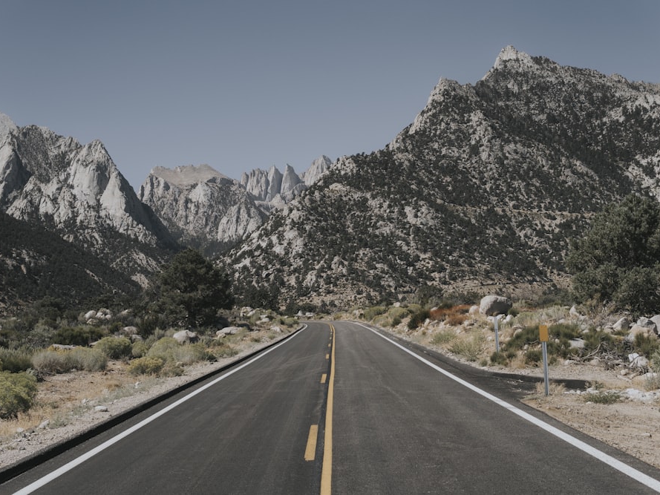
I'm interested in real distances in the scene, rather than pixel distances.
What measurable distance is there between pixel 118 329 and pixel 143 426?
29.5 metres

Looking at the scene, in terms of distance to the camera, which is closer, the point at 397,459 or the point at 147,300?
the point at 397,459

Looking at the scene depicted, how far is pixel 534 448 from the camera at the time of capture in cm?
624

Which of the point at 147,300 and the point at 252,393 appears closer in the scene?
the point at 252,393

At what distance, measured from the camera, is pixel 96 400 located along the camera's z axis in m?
11.2

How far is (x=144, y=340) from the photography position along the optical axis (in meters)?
30.4

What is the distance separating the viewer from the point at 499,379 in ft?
40.6

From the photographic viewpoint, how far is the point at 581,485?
191 inches

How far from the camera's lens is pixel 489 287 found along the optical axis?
65.0 meters

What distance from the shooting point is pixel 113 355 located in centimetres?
2103

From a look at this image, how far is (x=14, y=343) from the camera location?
934 inches

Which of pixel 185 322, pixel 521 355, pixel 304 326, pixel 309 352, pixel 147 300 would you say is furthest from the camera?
pixel 147 300

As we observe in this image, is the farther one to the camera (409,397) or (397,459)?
(409,397)

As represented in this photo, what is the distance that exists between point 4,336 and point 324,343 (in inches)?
785

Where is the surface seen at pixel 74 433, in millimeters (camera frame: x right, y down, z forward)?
(-4515, 3284, 7840)

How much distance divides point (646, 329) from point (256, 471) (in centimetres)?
1346

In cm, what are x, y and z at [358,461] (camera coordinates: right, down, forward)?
(38, 285, 591)

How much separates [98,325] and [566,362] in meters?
39.8

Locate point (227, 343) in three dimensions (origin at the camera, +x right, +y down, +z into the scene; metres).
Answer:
(-6.54, 6.12, 28.38)

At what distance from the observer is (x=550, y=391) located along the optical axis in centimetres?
1019

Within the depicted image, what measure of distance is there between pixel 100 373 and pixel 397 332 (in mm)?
20383

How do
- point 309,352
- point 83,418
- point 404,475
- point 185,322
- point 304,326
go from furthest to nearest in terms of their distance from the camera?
point 304,326, point 185,322, point 309,352, point 83,418, point 404,475

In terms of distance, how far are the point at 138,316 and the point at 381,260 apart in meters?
42.8
